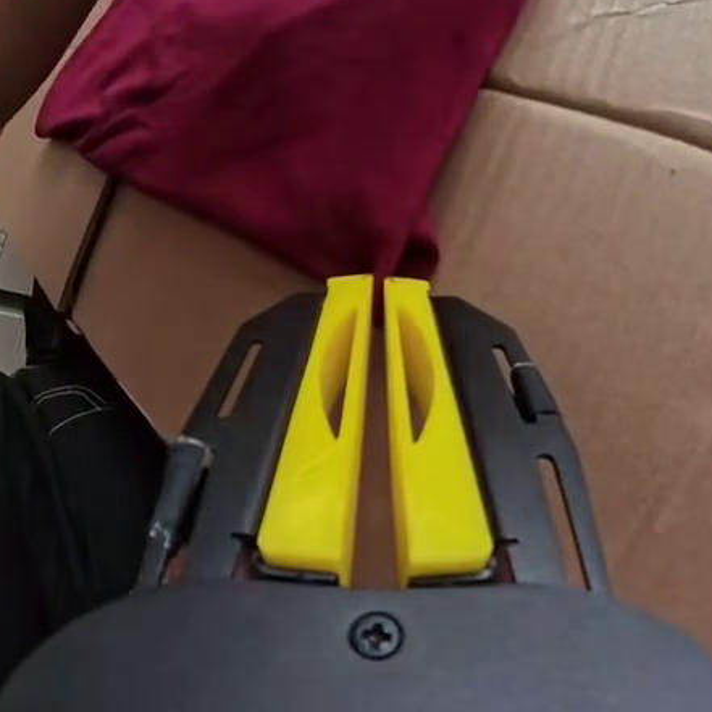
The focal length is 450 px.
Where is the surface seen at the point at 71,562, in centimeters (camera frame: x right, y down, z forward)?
(-24.4, 18.7, 33.2)

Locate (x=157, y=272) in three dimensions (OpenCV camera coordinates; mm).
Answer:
(-155, -61, 329)

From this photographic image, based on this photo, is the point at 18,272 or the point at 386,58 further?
the point at 18,272

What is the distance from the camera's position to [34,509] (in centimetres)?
34.2

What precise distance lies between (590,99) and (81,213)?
45.5 cm

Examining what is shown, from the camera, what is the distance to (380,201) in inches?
8.79

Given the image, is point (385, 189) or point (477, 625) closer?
point (477, 625)

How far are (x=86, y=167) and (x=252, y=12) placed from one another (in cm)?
24.9

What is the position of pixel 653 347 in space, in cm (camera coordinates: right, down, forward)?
(12.6, 0.0, 16.8)

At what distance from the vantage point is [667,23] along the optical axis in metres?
0.162

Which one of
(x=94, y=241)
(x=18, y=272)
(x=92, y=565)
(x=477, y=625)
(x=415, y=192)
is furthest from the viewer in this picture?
(x=18, y=272)

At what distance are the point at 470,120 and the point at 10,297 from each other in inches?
55.21

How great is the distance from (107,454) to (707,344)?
482 mm

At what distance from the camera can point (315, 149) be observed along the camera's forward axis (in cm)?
24.9

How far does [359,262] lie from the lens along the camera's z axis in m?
0.229

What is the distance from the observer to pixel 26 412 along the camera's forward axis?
1.392ft

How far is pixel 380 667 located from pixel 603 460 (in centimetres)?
16.4

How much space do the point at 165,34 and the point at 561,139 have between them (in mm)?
408

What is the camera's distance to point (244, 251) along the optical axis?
0.282 m

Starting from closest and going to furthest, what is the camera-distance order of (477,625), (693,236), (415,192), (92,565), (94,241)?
(477,625)
(693,236)
(415,192)
(92,565)
(94,241)

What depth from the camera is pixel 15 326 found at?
3.724 feet

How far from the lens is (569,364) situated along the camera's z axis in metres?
0.186

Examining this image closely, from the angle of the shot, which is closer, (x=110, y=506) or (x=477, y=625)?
(x=477, y=625)
